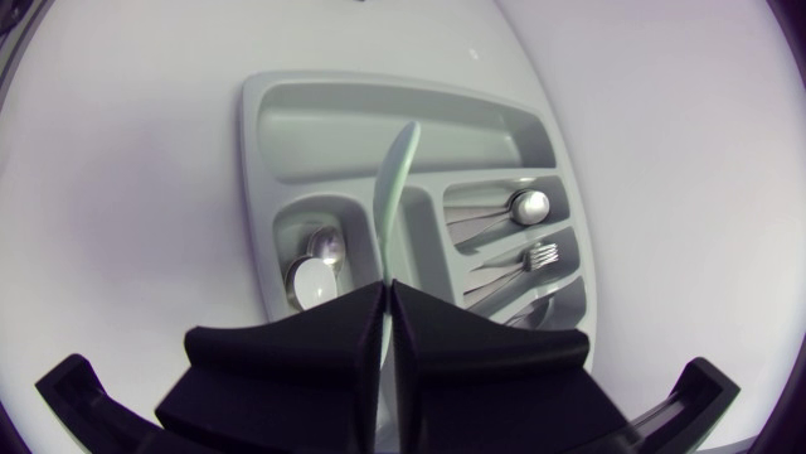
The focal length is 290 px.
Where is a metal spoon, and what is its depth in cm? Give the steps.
Position in the image: (325, 244)
Endpoints: (312, 234), (344, 257)
Span in the image = √((344 − 312)² + (257 − 234)²) = 39 px
Physical span ≈ 2.6 cm
Depth = focal length × physical span ÷ span in the image = 290 × 2.6 ÷ 39 = 19.3 cm
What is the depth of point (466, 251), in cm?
22.0
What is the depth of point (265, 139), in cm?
18.5
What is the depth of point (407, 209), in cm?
21.3
